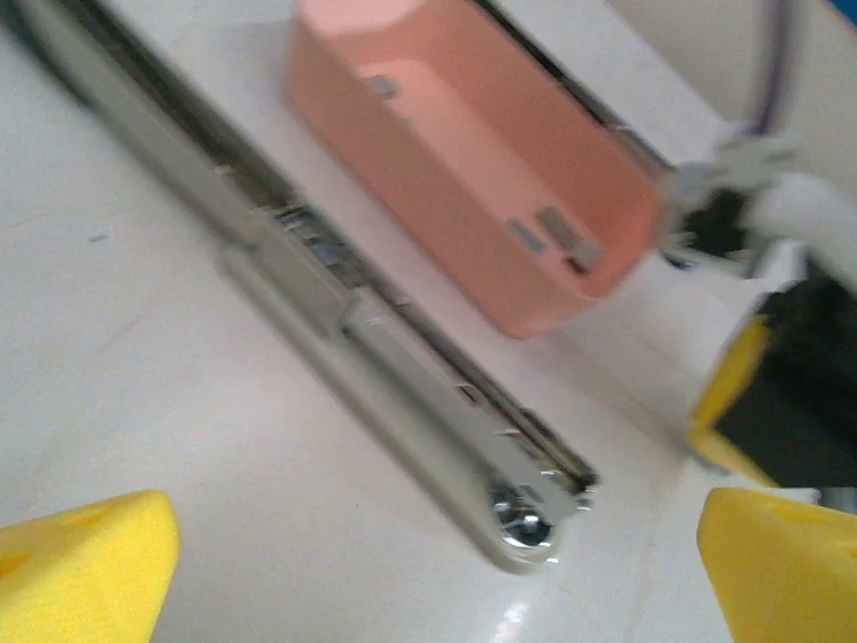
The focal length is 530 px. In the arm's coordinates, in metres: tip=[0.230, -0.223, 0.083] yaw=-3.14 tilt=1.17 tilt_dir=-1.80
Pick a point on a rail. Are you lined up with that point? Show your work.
Rail: pixel (401, 389)
Going straight down, the gripper lands at: (317, 588)
Gap right in the picture ~ 0.016 m
Gap up in the picture ~ 0.059 m
Picture right, in the arm's axes = (cos(yaw), sin(yaw)) = (cos(-3.14), sin(-3.14)) = (-1.000, -0.002)
Picture up, in the arm's axes = (-sin(yaw), cos(yaw)) = (0.002, -1.000)
Move = gap right * picture right + gap up * picture up = 0.016 * (-1.000, -0.002) + 0.059 * (0.002, -1.000) = (-0.016, -0.059) m
Goal = tip + move = (0.230, -0.223) + (-0.016, -0.059) = (0.214, -0.282) m
Distance to move = sqrt((-0.016)**2 + (-0.059)**2) = 0.061 m
Lined up (within 0.02 m)? 0.061 >= 0.02, so no
